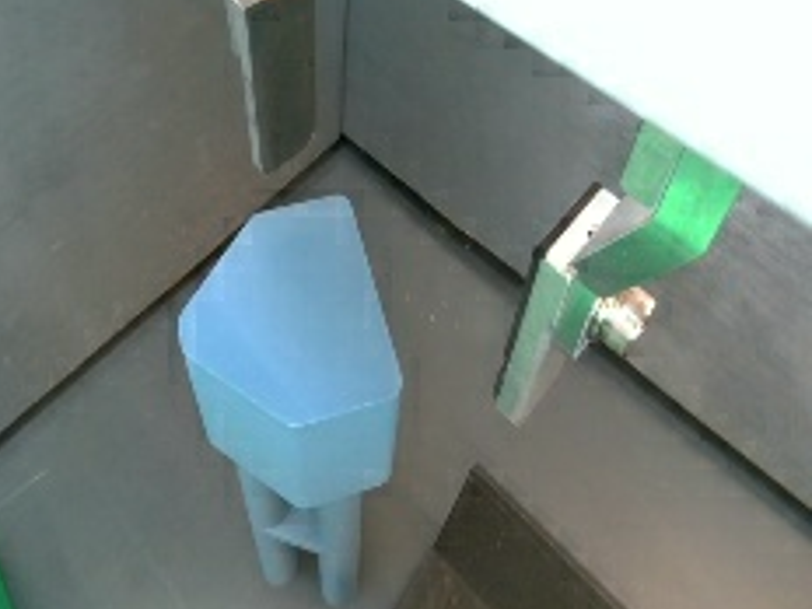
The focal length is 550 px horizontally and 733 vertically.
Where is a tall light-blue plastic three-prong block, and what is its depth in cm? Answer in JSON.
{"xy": [288, 344], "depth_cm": 15.8}
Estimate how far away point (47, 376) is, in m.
0.316
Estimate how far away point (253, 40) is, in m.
0.148
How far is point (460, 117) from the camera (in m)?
0.375
